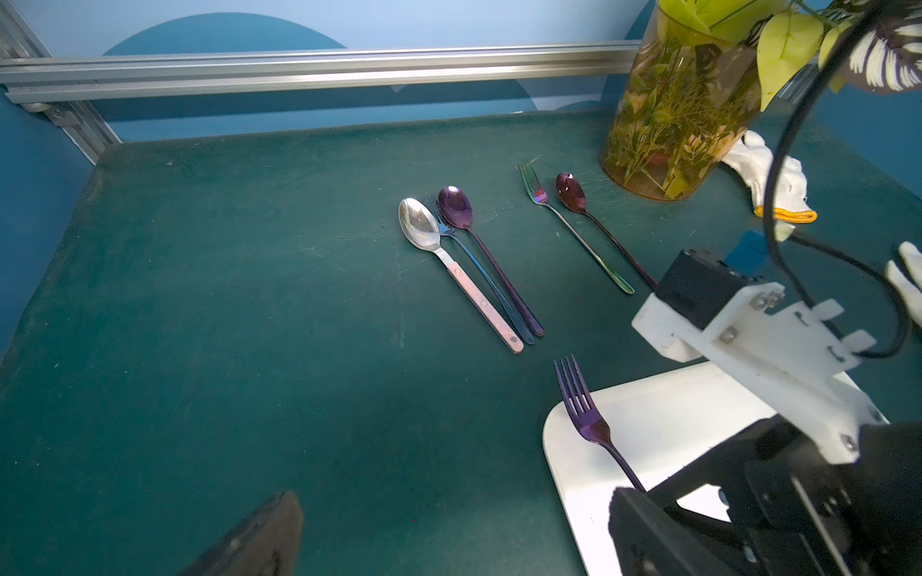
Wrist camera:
Would a sideways shift to the camera's left take the gripper away from or toward the vase? Answer: Away from.
Which image direction, left or right, takes a centred tool away from the vase? Answer: Left.
Say the white tray at (673, 413) is blown rightward. Does it drift toward the middle or the edge of the image? Answer: The edge.
